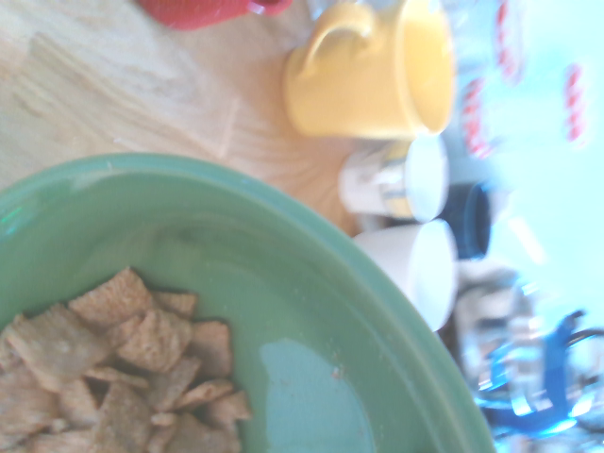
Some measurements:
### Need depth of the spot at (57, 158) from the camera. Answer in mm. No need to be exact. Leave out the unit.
315

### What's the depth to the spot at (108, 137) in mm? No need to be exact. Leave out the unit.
342

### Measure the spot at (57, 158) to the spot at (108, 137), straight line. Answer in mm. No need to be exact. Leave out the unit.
36

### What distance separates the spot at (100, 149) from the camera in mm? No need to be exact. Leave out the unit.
337

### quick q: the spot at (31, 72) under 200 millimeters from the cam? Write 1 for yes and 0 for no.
0

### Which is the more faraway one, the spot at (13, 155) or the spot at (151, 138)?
spot at (151, 138)

